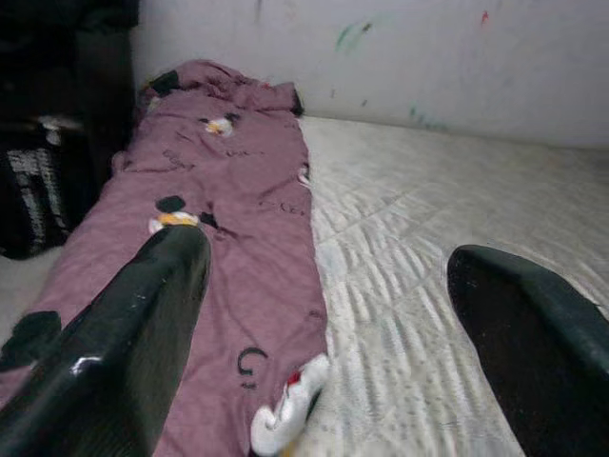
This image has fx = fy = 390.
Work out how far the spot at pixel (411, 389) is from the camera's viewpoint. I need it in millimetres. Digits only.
512

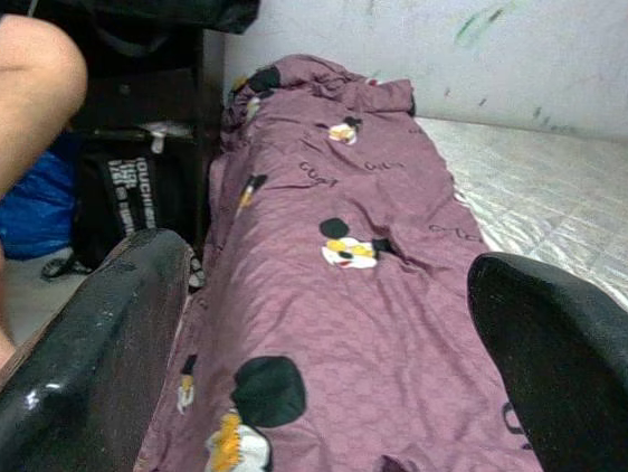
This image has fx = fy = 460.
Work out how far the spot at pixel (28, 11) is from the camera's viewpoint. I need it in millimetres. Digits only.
813

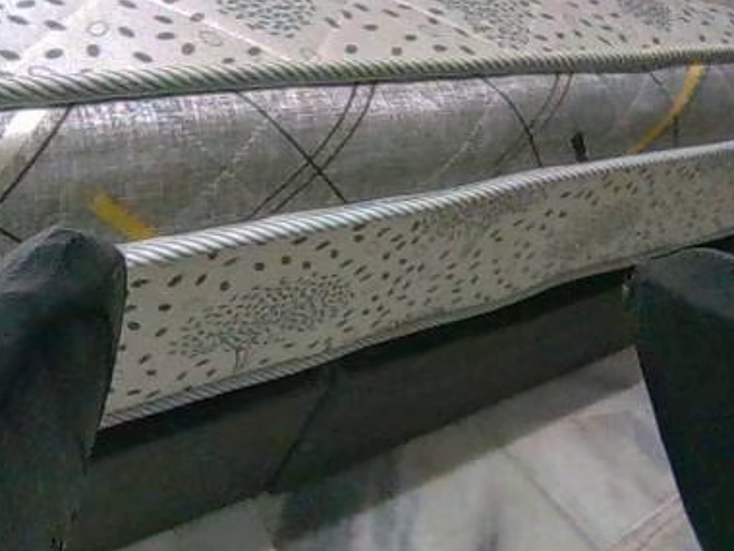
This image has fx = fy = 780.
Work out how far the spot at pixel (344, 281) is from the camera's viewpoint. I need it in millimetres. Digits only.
437

